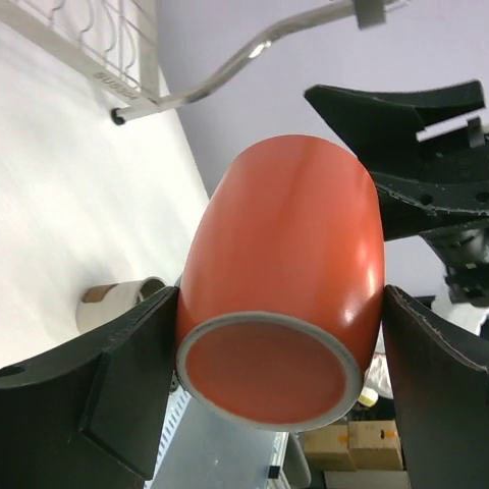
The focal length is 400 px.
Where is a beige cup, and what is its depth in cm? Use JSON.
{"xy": [105, 303], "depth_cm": 43.5}
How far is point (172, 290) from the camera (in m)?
0.14
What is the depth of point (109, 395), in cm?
8.6
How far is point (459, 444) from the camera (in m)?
0.08
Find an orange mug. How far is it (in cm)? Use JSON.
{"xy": [284, 274], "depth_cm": 11.0}
